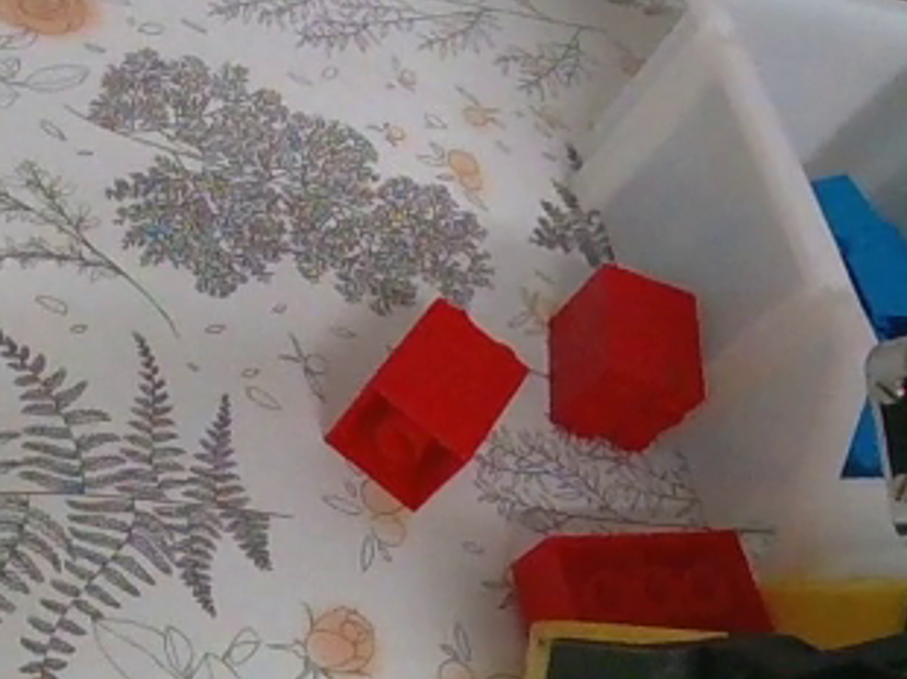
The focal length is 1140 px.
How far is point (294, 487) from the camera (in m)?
0.30
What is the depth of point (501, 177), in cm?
38.2
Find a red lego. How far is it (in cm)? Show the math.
Pixel: (425, 411)
Edges: (373, 476), (487, 335)
Apparent span = sqrt((487 - 373)**2 + (476 - 335)**2) = 181 px
Physical span ~ 4.8 cm
Depth = focal length * physical span / apparent span = 1140 * 4.8 / 181 = 30.2 cm
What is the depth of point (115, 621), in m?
0.26
